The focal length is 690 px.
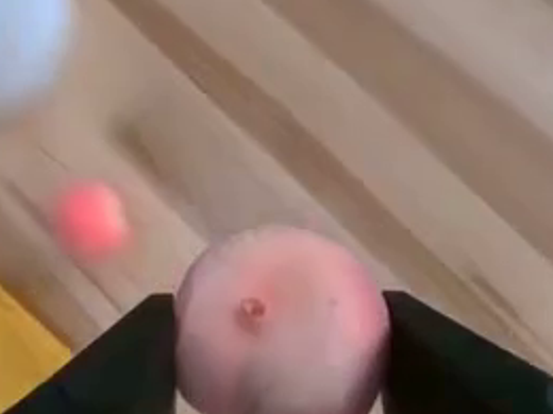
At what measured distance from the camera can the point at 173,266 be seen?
28.3 cm

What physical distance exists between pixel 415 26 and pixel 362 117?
0.135 ft

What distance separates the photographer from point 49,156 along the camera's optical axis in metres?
0.29

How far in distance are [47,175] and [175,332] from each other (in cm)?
21.6

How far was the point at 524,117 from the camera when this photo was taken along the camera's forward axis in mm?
270

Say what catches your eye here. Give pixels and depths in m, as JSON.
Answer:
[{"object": "round pink toy fruit", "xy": [283, 342], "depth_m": 0.094}]

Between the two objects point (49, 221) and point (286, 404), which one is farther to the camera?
point (49, 221)

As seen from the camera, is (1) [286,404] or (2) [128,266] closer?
(1) [286,404]

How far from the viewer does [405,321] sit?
3.75 inches

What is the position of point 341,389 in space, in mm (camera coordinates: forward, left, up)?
(94, -9, -25)

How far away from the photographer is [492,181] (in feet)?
0.89

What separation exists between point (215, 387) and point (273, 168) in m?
0.19

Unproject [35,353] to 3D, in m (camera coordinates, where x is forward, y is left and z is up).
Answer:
(0.273, 0.098, -0.060)

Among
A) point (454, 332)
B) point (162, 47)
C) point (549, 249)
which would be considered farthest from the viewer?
point (162, 47)

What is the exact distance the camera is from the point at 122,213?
286 millimetres

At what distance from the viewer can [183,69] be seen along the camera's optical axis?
28.7 centimetres

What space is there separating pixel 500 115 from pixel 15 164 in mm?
201

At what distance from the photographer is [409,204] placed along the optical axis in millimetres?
274
